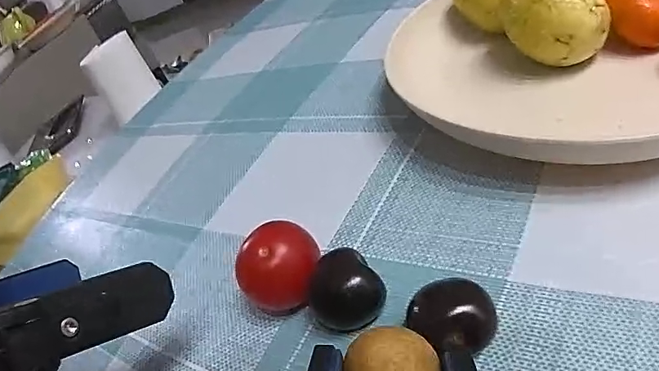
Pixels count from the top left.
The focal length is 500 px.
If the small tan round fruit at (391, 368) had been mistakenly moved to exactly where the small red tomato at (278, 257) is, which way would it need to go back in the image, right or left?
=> right
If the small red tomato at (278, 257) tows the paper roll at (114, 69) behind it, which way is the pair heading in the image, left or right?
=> right
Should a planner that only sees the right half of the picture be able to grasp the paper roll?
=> no
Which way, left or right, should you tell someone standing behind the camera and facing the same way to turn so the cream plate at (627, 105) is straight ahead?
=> right
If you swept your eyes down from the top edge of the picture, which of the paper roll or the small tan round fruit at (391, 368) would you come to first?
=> the paper roll
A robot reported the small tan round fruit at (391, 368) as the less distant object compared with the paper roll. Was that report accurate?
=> yes
